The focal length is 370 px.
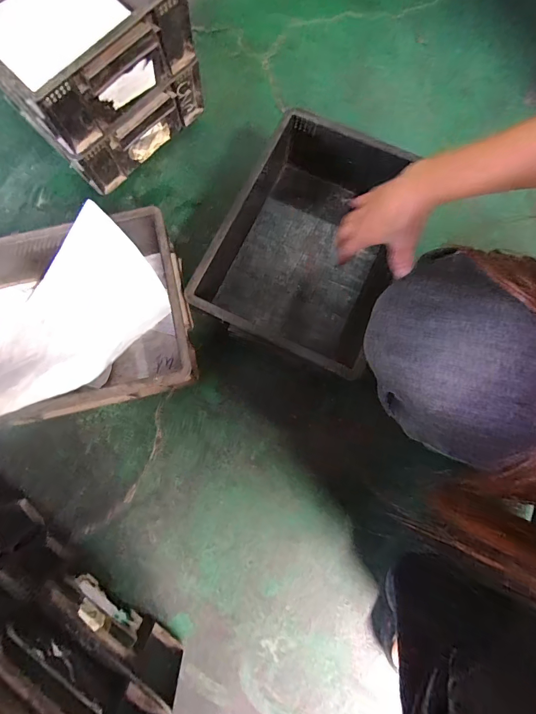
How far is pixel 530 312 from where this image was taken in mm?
203

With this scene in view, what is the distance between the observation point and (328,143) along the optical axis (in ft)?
1.79

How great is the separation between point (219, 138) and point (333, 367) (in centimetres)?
47.1

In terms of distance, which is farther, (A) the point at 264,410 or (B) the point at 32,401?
(A) the point at 264,410

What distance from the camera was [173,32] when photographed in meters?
0.46

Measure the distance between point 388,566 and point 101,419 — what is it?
449 millimetres

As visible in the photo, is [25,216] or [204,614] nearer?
[204,614]

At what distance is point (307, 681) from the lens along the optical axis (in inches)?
20.71

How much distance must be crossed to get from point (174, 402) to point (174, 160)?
1.397ft

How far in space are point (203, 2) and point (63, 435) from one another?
93.0cm

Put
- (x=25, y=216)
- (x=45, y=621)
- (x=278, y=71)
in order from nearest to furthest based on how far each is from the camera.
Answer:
(x=45, y=621)
(x=25, y=216)
(x=278, y=71)

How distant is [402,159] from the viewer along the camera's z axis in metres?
0.53

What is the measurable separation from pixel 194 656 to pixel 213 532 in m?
0.15

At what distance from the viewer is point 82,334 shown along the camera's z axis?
478mm

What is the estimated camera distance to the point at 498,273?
213mm

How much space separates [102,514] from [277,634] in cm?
28.2

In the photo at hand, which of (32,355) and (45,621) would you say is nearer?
(45,621)

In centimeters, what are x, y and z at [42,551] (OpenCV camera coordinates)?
(-30.8, 25.9, 51.0)

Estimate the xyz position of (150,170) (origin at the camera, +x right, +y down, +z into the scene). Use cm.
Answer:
(-21.3, -33.6, 62.0)

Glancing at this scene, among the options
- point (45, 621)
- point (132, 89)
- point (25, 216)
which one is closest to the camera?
point (45, 621)

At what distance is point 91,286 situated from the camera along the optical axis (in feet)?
1.62

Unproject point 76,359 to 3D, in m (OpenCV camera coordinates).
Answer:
(-0.248, 0.001, 0.463)

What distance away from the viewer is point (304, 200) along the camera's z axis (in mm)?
624
